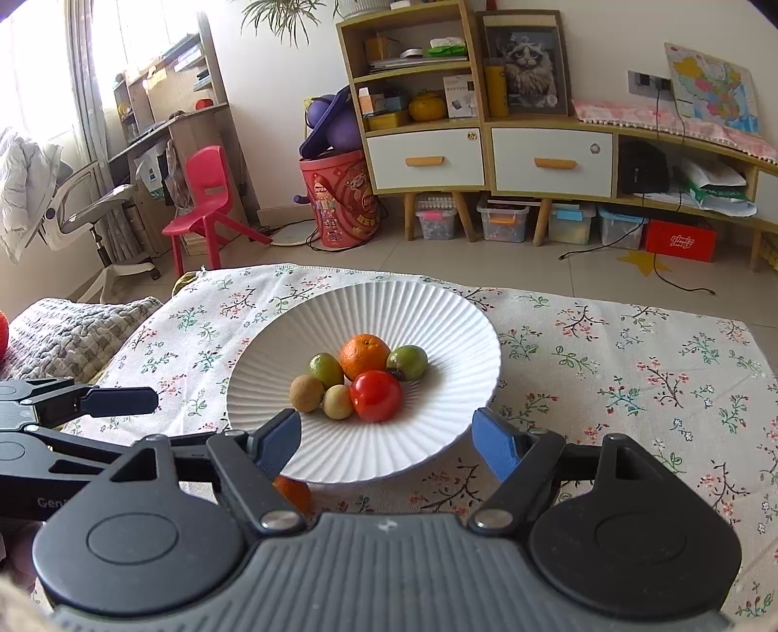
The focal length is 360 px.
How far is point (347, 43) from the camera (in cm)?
86.8
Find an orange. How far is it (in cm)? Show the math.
Position in the image: (365, 356)
Edges: (339, 362), (388, 347)
Size in pixels = sqrt((388 - 339)^2 + (362 - 347)^2) = 51 px
Physical size: about 4.1 cm
Distance = focal length * physical size / size in pixels = 360 * 4.1 / 51 = 28.9 cm
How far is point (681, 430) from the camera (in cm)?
20.3
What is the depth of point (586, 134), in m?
0.80
